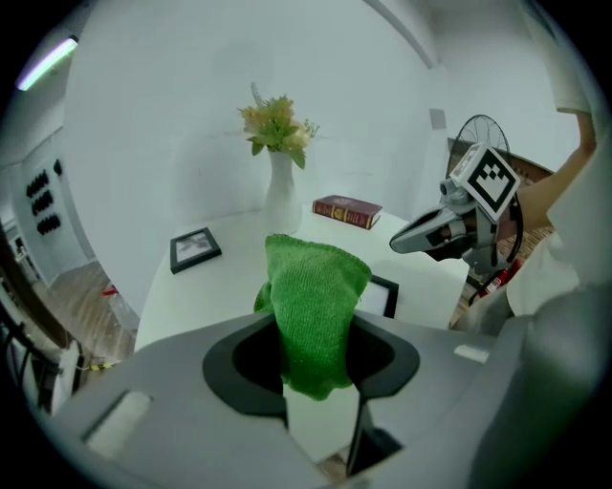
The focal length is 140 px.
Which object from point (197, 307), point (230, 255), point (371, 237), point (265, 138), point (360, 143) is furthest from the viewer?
point (360, 143)

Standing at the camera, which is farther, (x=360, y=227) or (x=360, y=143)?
(x=360, y=143)

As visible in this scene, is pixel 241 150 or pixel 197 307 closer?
pixel 197 307

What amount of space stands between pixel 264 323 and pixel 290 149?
0.948 feet

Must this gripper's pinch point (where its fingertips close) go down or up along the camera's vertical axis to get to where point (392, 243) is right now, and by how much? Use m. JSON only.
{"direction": "up", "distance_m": 0.051}

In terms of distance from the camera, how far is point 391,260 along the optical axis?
0.301 m

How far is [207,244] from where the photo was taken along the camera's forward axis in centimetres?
30.5

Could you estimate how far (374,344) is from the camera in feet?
0.210

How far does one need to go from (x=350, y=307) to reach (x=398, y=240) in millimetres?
156

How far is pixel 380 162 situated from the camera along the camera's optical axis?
770 millimetres

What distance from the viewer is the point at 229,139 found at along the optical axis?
1.241 ft

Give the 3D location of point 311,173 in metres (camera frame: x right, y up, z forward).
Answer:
(0.015, 0.295, 0.585)

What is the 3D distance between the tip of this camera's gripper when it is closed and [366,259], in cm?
22.9

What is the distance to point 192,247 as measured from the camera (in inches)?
11.56

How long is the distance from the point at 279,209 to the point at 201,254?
20.6 cm

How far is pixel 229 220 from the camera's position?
0.460m

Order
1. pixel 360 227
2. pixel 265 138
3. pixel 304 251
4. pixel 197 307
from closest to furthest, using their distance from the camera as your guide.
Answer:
pixel 304 251 < pixel 197 307 < pixel 265 138 < pixel 360 227

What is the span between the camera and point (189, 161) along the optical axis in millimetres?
346

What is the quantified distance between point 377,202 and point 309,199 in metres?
0.551

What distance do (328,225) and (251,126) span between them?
0.331 meters

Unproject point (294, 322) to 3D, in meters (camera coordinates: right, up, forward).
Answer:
(-0.008, -0.050, 0.081)

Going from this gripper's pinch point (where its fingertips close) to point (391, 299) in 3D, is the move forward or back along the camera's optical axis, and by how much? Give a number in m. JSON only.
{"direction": "forward", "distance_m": 0.092}

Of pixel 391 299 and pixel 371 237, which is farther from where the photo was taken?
pixel 371 237

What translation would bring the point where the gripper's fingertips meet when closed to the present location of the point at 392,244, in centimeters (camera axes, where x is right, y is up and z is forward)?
(12.1, 4.8, 9.2)

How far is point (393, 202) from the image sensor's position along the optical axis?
103.9 cm

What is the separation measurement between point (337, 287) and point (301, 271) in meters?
0.025

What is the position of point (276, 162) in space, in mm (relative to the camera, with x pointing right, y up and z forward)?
(-71, 181, 302)
